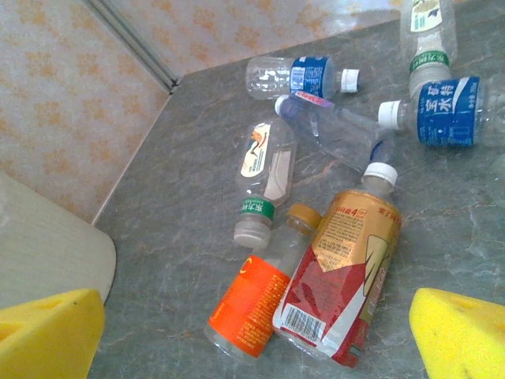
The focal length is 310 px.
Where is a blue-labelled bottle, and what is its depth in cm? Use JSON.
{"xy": [438, 110], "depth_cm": 28.2}
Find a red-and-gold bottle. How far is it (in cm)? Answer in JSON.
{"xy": [342, 276], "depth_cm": 24.3}
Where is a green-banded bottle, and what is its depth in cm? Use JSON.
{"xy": [264, 170], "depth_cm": 35.9}
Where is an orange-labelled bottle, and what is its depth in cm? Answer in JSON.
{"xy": [256, 304], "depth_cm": 27.6}
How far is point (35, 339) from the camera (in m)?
0.067
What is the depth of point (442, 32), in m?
0.339
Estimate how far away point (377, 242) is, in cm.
25.4
